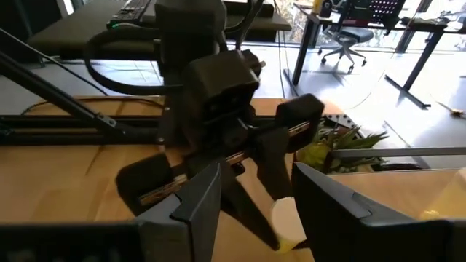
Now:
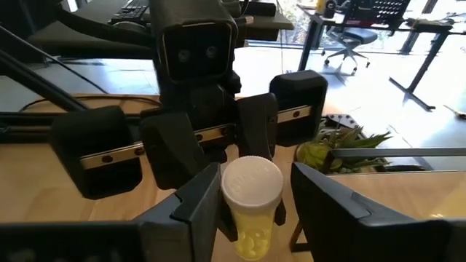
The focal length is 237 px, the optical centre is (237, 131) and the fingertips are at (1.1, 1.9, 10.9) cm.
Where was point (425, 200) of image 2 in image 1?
[420, 197]
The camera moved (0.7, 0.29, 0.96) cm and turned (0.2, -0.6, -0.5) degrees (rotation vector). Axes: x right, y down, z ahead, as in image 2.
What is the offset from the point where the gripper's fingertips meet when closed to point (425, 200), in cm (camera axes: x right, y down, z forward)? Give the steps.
Same point in image 1: (420, 197)
Lens distortion: small
Corrected for the turn = (420, 197) rotated by (-0.2, 0.6, 0.5) degrees = (424, 200)
Shift in x = 424 - 425 = -1 px, too small to triangulate
Depth by eye ~ 21.8 cm
Right of the camera ~ 17.5 cm
Down from the camera ~ 6.4 cm
Offset = (right, down, depth) - fingertips = (17.5, 6.4, 21.8) - (1.1, 1.9, 10.9) = (16.4, 4.5, 10.9) cm
Between the fingers? no
